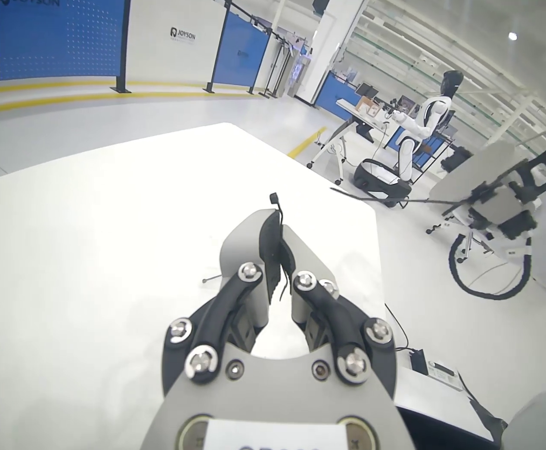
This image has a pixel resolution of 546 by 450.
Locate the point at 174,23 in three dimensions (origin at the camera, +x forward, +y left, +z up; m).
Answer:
(1.972, 1.012, 2.048)

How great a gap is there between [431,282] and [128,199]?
222.7 centimetres

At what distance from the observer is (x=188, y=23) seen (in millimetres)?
2092

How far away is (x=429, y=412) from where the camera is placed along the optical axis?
0.509 meters

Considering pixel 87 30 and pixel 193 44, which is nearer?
pixel 87 30

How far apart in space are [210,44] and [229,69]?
1.874 ft

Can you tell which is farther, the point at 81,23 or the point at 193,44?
the point at 193,44

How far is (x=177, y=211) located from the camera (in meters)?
0.337

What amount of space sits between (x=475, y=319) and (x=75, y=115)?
3.607 metres

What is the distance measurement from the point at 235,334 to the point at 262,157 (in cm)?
59.5

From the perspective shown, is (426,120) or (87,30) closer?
(87,30)

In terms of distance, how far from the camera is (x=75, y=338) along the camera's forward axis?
17.8cm

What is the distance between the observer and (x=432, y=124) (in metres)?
1.918

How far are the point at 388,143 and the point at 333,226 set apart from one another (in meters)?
5.392

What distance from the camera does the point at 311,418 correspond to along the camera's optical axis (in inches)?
1.98

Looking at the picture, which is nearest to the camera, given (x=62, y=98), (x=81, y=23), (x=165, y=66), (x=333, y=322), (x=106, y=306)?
(x=333, y=322)

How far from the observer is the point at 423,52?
4248 mm

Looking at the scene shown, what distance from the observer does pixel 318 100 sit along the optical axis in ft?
17.649

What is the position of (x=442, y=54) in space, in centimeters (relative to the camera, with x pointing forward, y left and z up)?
(410.5, -379.9, 384.8)

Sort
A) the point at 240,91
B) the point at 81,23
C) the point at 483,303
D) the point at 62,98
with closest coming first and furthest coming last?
the point at 81,23
the point at 62,98
the point at 483,303
the point at 240,91

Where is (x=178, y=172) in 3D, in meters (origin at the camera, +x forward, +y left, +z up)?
(0.409, 0.188, 0.105)

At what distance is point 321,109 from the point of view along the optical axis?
5.458m

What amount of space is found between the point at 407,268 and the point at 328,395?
2.100 m
